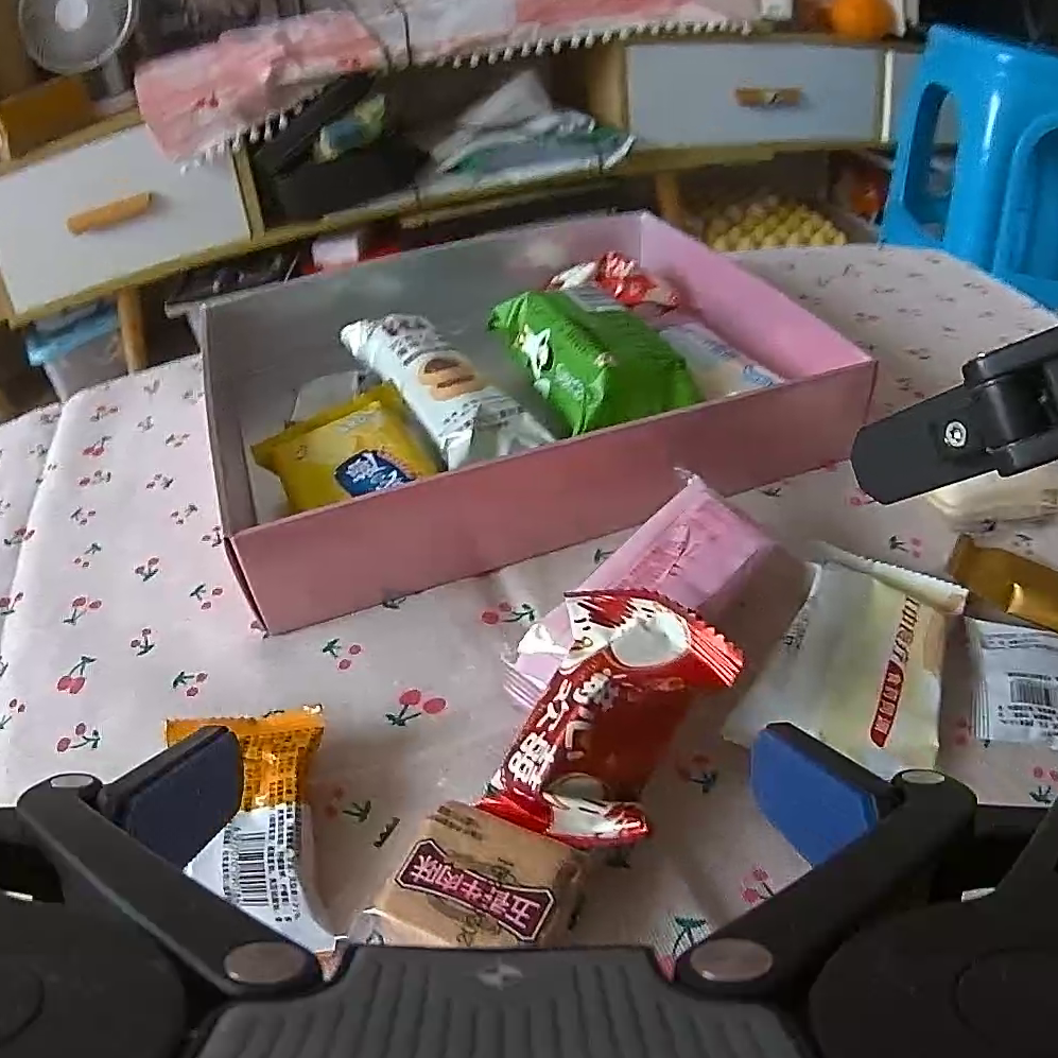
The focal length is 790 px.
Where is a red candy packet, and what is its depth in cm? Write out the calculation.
Position in the image: (606, 718)
Endpoints: (562, 841), (669, 603)
Span in the image = sqrt((669 - 562)^2 + (841 - 603)^2) = 261 px
Actual span ≈ 6.2 cm
Depth = focal length * actual span / span in the image = 790 * 6.2 / 261 = 18.8 cm
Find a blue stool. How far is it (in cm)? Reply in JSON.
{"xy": [1024, 106], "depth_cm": 69.1}
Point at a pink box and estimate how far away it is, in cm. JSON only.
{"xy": [317, 566], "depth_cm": 24.8}
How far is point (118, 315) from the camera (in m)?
1.030
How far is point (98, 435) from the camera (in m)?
0.374
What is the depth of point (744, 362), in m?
0.318
